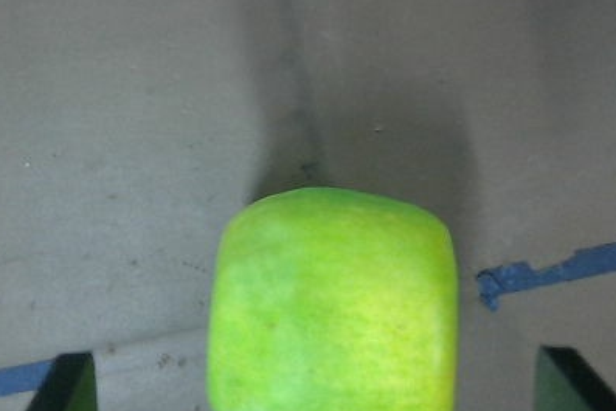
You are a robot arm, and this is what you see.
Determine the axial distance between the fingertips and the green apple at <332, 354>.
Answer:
1.8 cm
